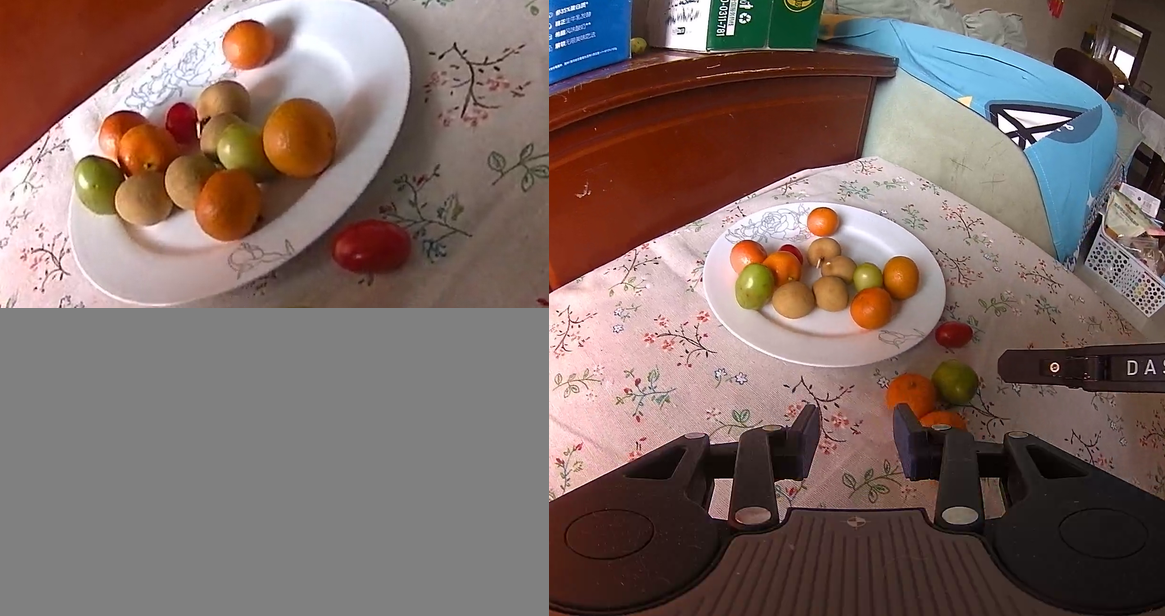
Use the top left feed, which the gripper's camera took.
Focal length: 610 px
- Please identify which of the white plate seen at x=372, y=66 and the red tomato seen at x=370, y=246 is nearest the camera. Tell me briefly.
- Should be the red tomato.
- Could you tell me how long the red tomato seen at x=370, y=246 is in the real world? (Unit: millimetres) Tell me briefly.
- Roughly 31 mm at its longest.
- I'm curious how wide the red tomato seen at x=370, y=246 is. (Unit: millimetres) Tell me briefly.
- About 21 mm across.
